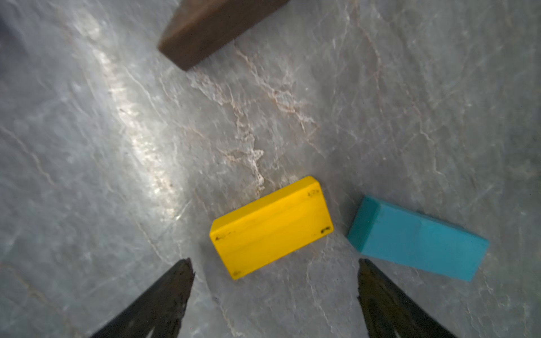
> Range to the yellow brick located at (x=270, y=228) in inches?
Approximately 3.8 inches.
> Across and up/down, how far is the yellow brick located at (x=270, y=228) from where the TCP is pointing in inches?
0.0 inches left, then 0.7 inches up.
